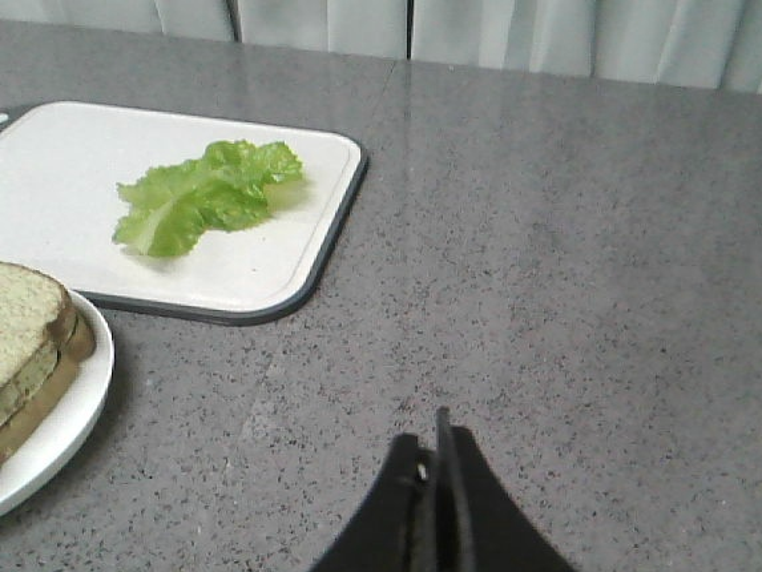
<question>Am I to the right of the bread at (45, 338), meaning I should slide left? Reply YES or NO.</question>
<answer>YES</answer>
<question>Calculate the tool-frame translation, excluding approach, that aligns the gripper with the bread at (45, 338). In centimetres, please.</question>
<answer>20 cm left / 6 cm down</answer>
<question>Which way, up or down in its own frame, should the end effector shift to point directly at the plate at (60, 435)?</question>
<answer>down</answer>
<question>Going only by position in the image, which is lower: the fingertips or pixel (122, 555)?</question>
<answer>pixel (122, 555)</answer>
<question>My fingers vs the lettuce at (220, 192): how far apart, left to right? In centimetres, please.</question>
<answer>15 cm left</answer>
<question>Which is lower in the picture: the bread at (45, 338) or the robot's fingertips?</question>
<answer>the robot's fingertips</answer>
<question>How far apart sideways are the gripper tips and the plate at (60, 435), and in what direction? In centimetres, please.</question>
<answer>19 cm left</answer>
